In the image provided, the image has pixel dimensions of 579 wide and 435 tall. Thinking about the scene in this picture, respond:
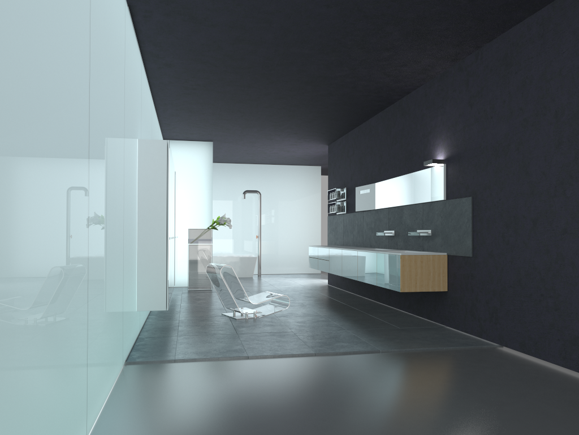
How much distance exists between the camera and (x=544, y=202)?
17.6 ft

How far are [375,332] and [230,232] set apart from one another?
34.9 feet

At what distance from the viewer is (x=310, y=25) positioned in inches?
231

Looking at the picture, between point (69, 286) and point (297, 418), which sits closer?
point (69, 286)

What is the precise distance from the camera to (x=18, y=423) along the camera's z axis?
197cm

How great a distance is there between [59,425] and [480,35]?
6.05 meters

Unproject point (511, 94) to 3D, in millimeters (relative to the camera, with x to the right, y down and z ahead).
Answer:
(2624, -1572, 5912)

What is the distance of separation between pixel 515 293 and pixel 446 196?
6.60 ft

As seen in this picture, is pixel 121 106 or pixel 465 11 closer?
pixel 121 106

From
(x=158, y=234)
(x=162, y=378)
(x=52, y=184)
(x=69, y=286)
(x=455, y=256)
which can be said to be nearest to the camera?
(x=52, y=184)

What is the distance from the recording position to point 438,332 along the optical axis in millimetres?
6971

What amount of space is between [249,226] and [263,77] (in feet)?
31.5

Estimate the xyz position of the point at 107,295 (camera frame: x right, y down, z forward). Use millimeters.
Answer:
(-1492, 547, 4101)

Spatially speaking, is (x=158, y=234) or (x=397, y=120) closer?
(x=158, y=234)

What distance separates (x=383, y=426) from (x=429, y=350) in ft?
8.47

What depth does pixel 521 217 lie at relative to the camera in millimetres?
5727

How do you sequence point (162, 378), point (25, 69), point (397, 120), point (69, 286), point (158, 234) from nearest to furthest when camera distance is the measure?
1. point (25, 69)
2. point (69, 286)
3. point (162, 378)
4. point (158, 234)
5. point (397, 120)

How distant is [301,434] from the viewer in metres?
3.42

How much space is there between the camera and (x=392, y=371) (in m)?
5.02

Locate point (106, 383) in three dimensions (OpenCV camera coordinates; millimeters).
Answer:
(-1489, 1258, 4069)

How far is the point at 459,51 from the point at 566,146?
7.51ft

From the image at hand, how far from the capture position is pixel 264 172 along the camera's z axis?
17232 mm

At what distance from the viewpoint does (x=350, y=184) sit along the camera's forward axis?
465 inches
